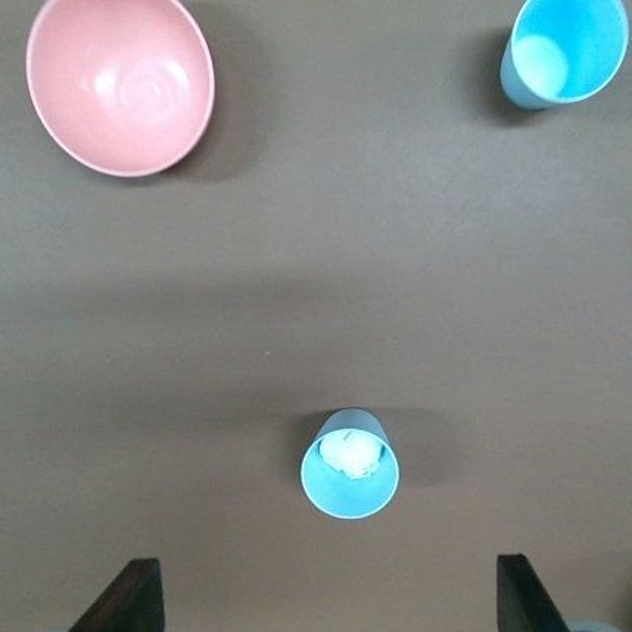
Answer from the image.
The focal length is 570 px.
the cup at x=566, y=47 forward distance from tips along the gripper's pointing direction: 0.305 metres
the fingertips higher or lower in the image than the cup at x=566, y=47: Lower
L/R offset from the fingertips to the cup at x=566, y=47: 0.167 metres right
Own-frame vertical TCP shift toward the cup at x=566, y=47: Up
